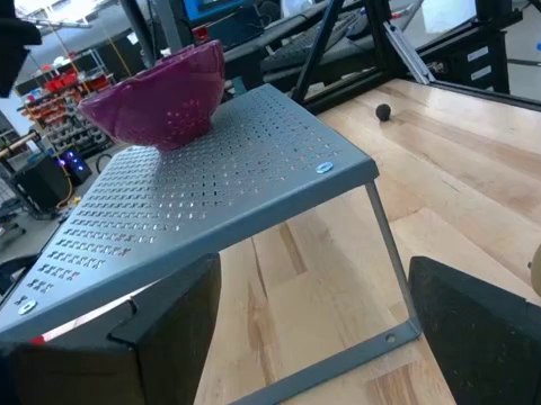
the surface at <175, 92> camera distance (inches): 12
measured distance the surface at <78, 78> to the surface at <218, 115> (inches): 142
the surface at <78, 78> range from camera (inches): 133
